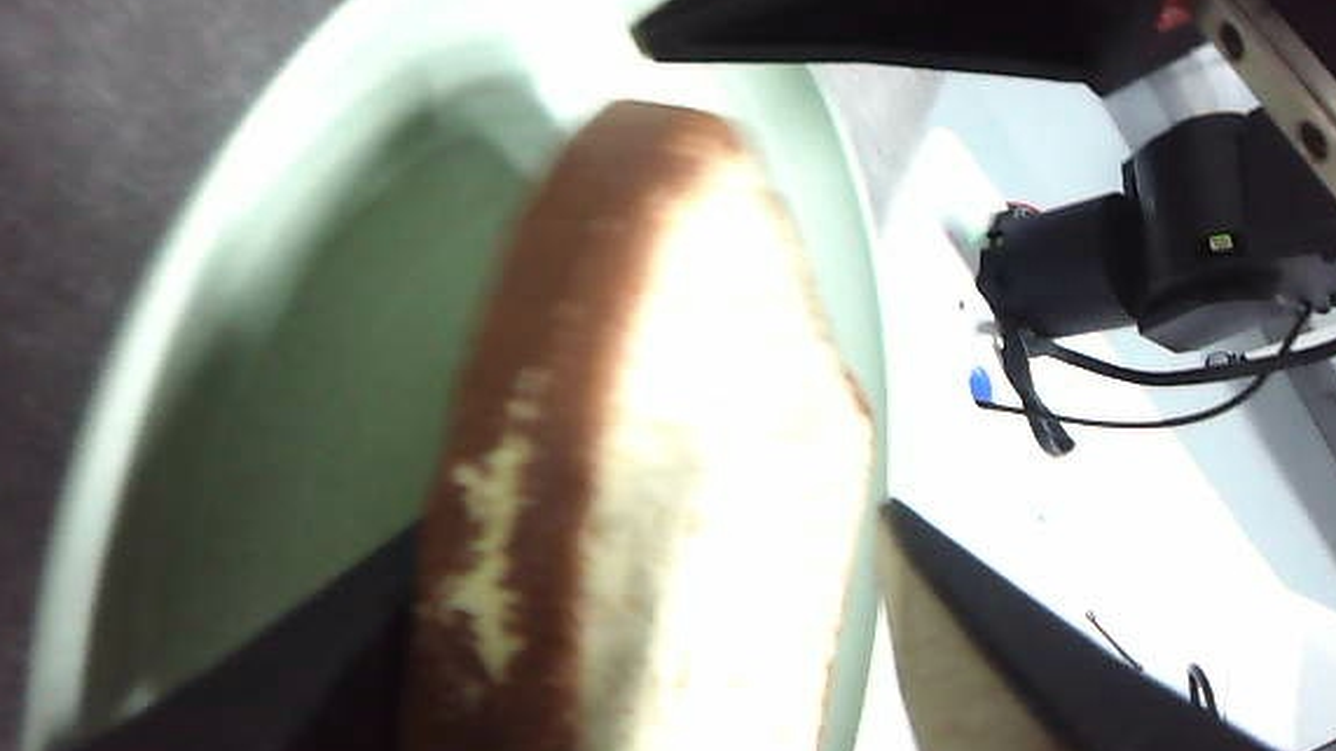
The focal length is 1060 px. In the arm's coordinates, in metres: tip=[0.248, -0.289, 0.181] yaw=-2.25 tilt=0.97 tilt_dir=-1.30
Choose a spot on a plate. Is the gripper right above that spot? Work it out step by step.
Plate: pixel (265, 426)
Where the gripper would land: (679, 532)
Error right in the image ≈ -0.039 m
Error up in the image ≈ 0.012 m
Image right, in the arm's axes = (cos(yaw), sin(yaw)) = (cos(-2.25), sin(-2.25)) = (-0.628, -0.778)
Image up, in the arm's axes = (-sin(yaw), cos(yaw)) = (0.778, -0.628)
Move = error right × image right + error up × image up = -0.039 × (-0.628, -0.778) + 0.012 × (0.778, -0.628) = (0.034, 0.023) m
Target = tip + move = (0.248, -0.289) + (0.034, 0.023) = (0.282, -0.266) m
Length of the move = √(0.034² + 0.023²) = 0.041 m
Lined up (within 0.02 m)? 0.041 ≥ 0.02, so no
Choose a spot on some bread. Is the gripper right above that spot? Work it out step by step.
Bread: pixel (644, 511)
Where the gripper would land: (679, 532)
Error right in the image ≈ -0.022 m
Error up in the image ≈ -0.003 m
Image right, in the arm's axes = (cos(yaw), sin(yaw)) = (cos(-2.25), sin(-2.25)) = (-0.628, -0.778)
Image up, in the arm's axes = (-sin(yaw), cos(yaw)) = (0.778, -0.628)
Move = error right × image right + error up × image up = -0.022 × (-0.628, -0.778) + (-0.003) × (0.778, -0.628) = (0.011, 0.019) m
Target = tip + move = (0.248, -0.289) + (0.011, 0.019) = (0.259, -0.270) m
Length of the move = √(0.011² + 0.019²) = 0.022 m
Lined up (within 0.02 m)? 0.022 ≥ 0.02, so no
